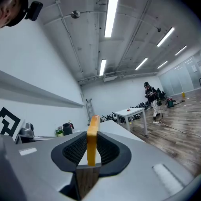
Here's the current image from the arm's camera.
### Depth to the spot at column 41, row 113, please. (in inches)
about 21.9in

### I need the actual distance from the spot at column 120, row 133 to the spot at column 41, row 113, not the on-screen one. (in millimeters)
about 1020mm

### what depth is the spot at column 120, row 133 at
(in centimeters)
about 58.5cm

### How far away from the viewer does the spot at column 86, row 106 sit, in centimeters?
about 385.2cm

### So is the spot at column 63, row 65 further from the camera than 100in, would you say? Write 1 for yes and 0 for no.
0

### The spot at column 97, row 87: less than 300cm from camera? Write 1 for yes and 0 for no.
0

